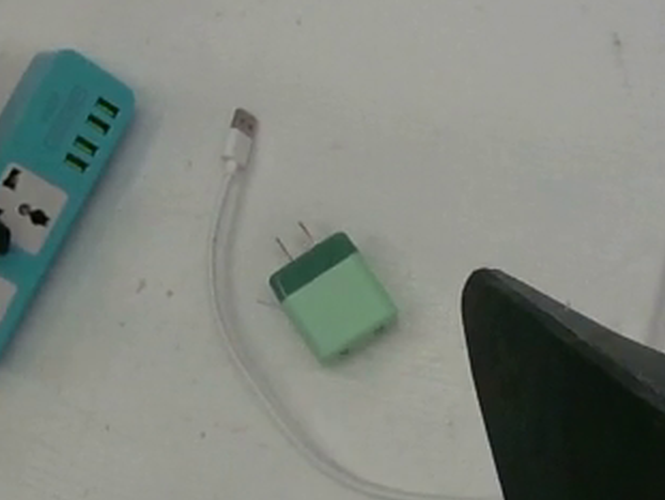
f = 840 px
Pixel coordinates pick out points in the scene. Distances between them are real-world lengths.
Between the point at (259, 353) and the point at (631, 80), the distance is 214 millimetres.
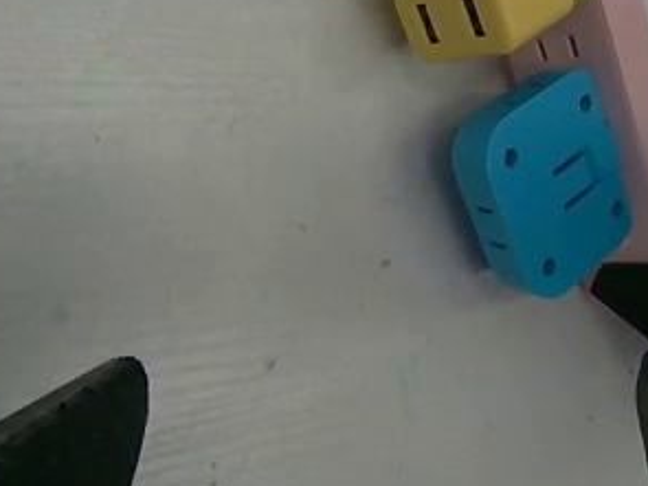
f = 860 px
Between the point at (139, 306) and the point at (490, 267), the distance is 126 millimetres.
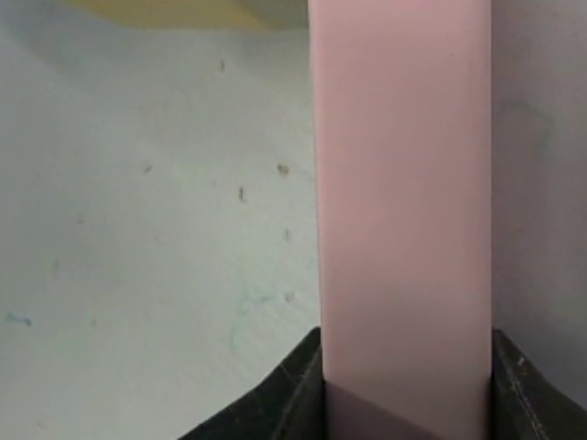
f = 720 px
Between the point at (263, 82) and the point at (537, 26), the distance is 72 millimetres.
